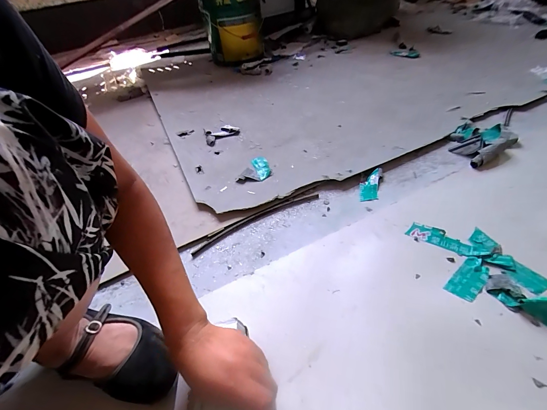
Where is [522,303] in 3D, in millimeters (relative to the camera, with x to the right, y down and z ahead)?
(377, 150, 409)

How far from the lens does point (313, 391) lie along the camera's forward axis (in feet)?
1.213

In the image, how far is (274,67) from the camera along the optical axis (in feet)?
4.288

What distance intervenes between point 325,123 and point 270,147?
209 mm

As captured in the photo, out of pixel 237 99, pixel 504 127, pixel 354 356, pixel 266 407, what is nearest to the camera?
pixel 266 407

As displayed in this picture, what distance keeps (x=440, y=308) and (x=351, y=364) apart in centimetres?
16.9

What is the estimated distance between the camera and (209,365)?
0.293 metres

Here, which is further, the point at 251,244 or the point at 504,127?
the point at 504,127

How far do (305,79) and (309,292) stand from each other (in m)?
0.987

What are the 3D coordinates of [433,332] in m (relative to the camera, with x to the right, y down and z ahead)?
(0.237, 0.190, 0.401)

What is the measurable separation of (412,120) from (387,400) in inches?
30.04

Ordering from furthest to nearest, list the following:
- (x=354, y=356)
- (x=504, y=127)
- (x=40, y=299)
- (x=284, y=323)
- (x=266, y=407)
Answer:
(x=504, y=127) → (x=284, y=323) → (x=354, y=356) → (x=266, y=407) → (x=40, y=299)

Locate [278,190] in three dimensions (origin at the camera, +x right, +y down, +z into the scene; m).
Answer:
(0.011, -0.033, 0.635)

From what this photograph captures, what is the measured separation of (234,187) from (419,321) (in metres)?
0.467

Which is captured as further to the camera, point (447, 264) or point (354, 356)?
point (447, 264)

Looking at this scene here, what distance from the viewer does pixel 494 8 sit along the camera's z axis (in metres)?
1.469

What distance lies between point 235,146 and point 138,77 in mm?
902

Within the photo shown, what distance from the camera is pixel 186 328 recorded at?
0.314 m

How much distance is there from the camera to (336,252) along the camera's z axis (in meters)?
0.520

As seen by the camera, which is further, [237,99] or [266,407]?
[237,99]

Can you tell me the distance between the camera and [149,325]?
16.79 inches

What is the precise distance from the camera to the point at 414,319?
0.418m

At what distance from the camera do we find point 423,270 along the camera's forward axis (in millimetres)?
472
